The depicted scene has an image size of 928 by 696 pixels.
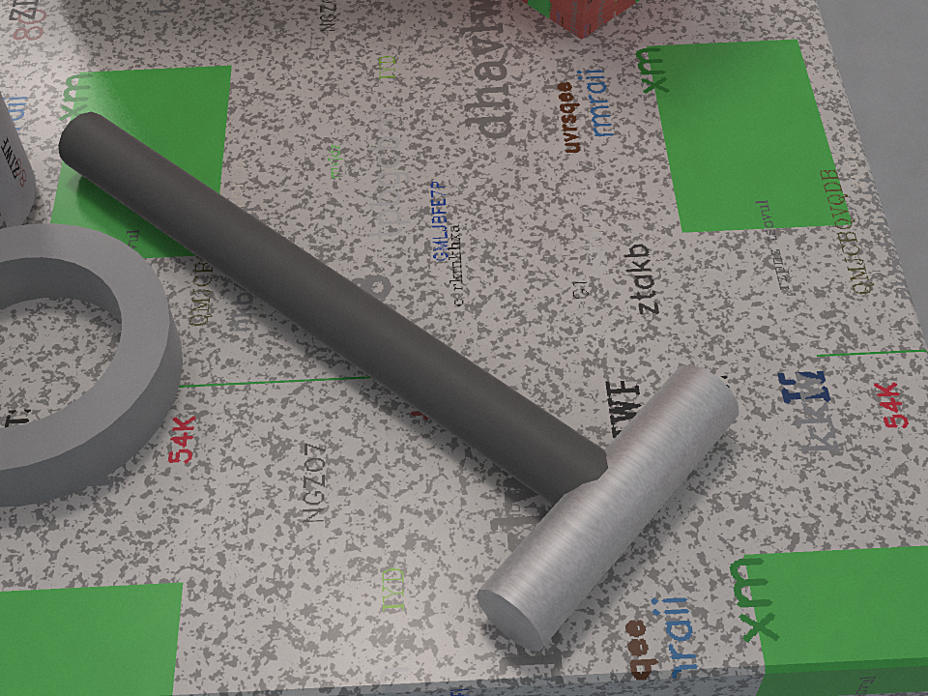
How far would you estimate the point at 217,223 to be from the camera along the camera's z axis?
489 millimetres

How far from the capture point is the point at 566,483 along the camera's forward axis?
42.2 cm

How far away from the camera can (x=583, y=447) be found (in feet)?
1.40

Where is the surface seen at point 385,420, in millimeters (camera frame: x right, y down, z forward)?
(-28, 26, 464)

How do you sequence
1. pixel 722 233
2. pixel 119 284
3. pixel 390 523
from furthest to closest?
pixel 722 233 > pixel 119 284 > pixel 390 523

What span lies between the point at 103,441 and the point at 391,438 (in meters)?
0.10

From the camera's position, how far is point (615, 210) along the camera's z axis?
52.2cm

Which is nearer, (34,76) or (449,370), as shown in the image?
(449,370)

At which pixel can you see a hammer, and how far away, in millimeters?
(440, 387), 444 millimeters

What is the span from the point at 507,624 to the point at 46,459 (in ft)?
0.53

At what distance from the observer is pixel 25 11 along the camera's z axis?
605 millimetres

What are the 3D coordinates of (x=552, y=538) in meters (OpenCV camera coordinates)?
(0.028, 0.060, 0.405)

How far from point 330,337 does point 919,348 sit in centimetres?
21.7

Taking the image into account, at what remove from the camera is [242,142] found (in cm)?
55.0

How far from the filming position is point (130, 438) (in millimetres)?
451

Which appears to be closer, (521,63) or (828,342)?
(828,342)

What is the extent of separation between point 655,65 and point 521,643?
28.1 cm

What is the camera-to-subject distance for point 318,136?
1.807 feet
